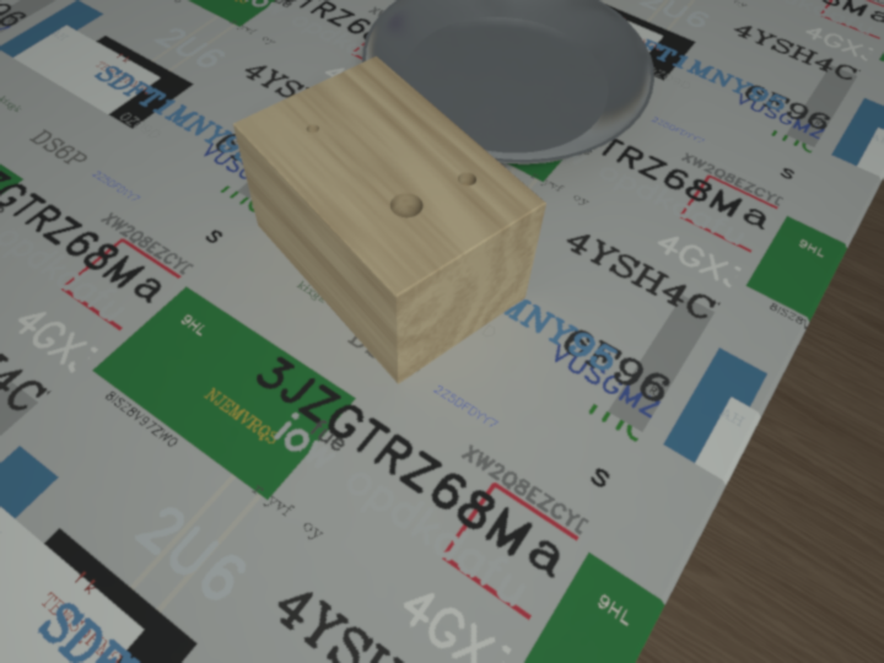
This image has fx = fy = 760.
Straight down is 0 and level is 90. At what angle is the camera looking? 33°
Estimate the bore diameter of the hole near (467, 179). 0.6 cm
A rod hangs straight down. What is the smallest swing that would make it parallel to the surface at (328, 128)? 90°
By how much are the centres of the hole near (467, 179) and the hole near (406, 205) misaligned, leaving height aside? 2.4 cm
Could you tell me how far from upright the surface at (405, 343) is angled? 0°
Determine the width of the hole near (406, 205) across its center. 1.1 cm
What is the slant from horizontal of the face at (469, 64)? 0°
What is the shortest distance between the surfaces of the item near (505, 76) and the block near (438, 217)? 1.0 cm
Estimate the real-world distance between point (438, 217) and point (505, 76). 15.2 cm
